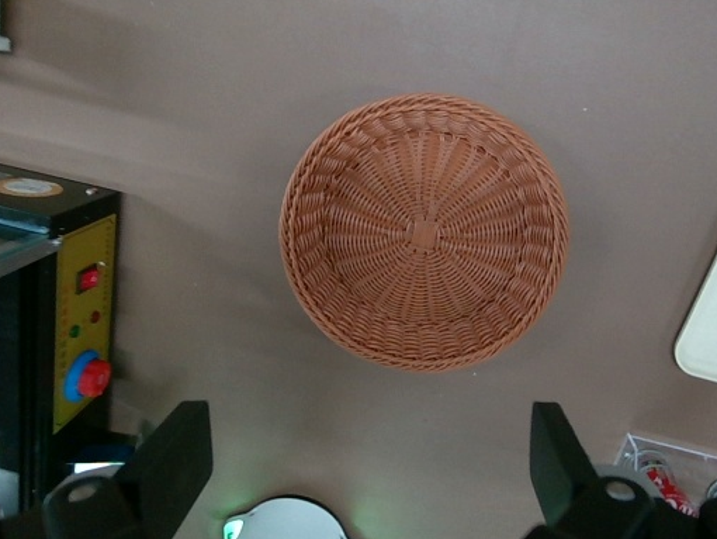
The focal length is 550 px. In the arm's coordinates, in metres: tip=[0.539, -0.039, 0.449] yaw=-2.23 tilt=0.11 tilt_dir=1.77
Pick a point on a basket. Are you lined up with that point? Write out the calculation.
Basket: at (425, 232)
Spot straight below the gripper: (431, 182)
Offset right in the picture ≈ -0.008 m
Offset up in the picture ≈ -0.055 m
Picture right, in the arm's axes = (cos(yaw), sin(yaw)) = (cos(-2.23), sin(-2.23)) = (-0.612, -0.790)
Picture up, in the arm's axes = (-sin(yaw), cos(yaw)) = (0.790, -0.612)
Move = offset right × picture right + offset up × picture up = -0.008 × (-0.612, -0.790) + (-0.055) × (0.790, -0.612) = (-0.039, 0.040) m
Goal = tip + move = (0.539, -0.039) + (-0.039, 0.040) = (0.500, 0.001) m
Distance to move = √((-0.039)² + 0.040²) = 0.056 m
Lined up (within 0.02 m)? 0.056 ≥ 0.02, so no
